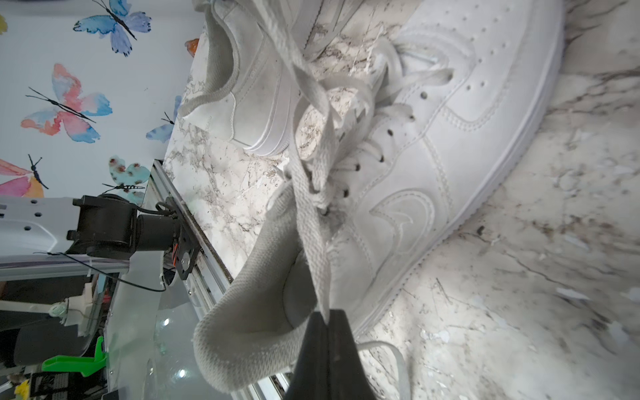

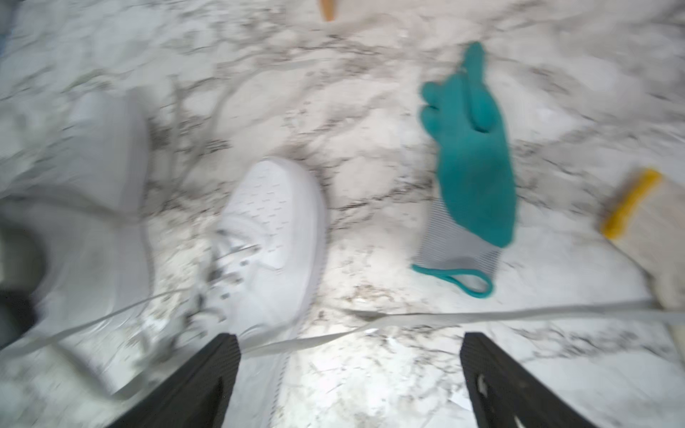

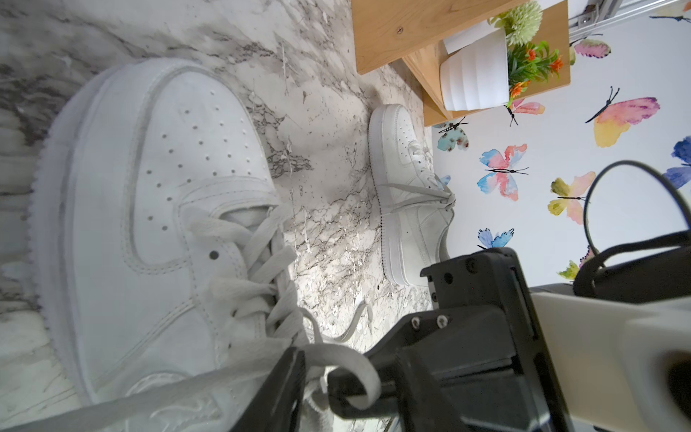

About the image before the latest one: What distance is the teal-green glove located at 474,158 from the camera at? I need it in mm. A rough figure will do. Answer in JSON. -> {"estimate_mm": 196}
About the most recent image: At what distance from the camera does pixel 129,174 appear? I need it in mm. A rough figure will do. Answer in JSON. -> {"estimate_mm": 105}
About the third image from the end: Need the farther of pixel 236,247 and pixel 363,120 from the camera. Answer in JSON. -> {"estimate": "pixel 236,247"}
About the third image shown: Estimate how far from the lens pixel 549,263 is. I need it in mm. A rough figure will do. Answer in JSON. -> {"estimate_mm": 645}
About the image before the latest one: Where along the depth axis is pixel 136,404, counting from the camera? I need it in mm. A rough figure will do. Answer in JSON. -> {"estimate_mm": 62}
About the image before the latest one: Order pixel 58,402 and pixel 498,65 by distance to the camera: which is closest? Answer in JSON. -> {"estimate": "pixel 498,65"}
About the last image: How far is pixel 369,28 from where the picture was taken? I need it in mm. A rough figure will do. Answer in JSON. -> {"estimate_mm": 353}
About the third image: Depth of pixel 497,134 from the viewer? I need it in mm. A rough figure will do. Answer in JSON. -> {"estimate_mm": 712}
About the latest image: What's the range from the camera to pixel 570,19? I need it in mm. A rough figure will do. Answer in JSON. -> {"estimate_mm": 597}
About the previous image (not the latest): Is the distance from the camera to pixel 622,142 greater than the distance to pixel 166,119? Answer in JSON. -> {"estimate": false}
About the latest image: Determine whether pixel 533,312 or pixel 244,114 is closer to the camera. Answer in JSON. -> {"estimate": "pixel 533,312"}
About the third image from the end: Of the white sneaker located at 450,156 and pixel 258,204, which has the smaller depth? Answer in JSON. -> {"estimate": "white sneaker located at 450,156"}
